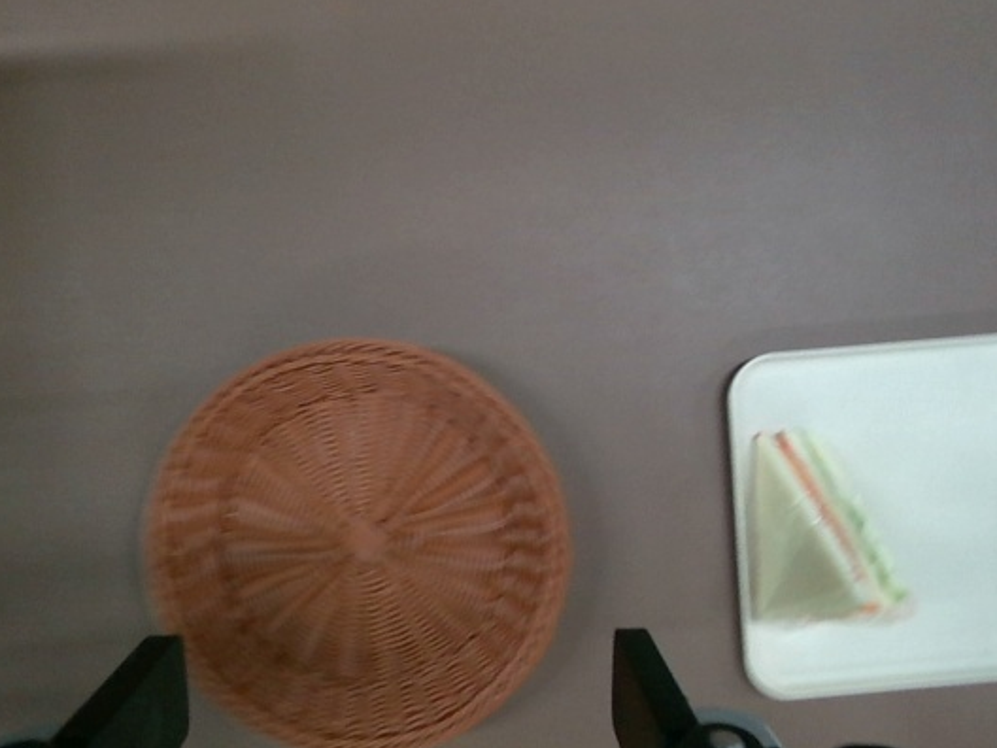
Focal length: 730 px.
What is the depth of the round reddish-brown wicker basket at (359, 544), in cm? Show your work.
Actual span ≈ 29.0 cm
Edges: (266, 361), (453, 736)
Span in the image = √((453 - 266)² + (736 - 361)²) = 419 px
Distance = focal length × actual span / span in the image = 730 × 29.0 / 419 = 50.5 cm
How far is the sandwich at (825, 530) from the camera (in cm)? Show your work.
Actual span ≈ 13.5 cm
Edges: (822, 444), (830, 618)
Span in the image = √((830 - 822)² + (618 - 444)²) = 174 px
Distance = focal length × actual span / span in the image = 730 × 13.5 / 174 = 56.6 cm
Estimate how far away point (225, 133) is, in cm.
55.0
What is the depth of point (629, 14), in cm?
55.0
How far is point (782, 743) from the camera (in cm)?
57.3
